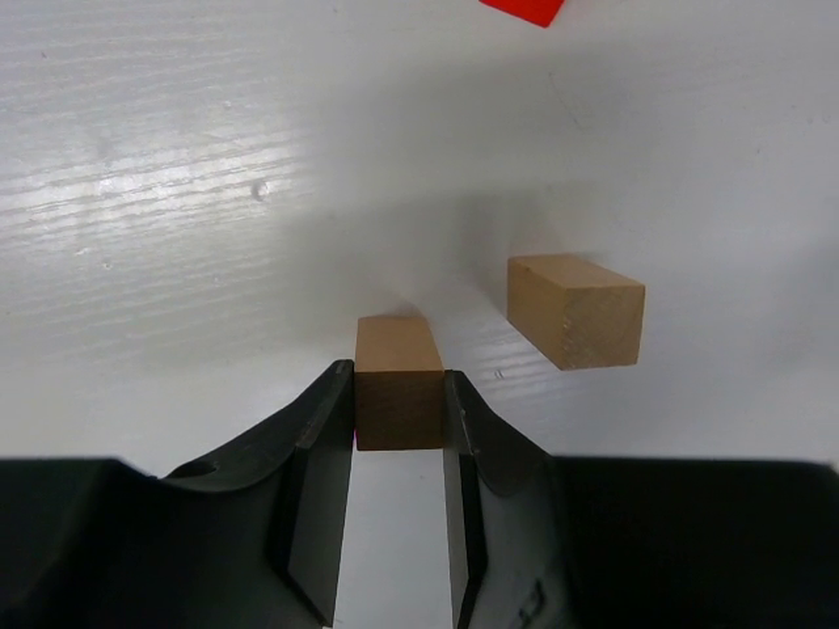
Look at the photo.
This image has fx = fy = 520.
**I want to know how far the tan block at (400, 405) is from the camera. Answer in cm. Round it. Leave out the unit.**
14

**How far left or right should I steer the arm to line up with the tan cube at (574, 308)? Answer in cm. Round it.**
right 5

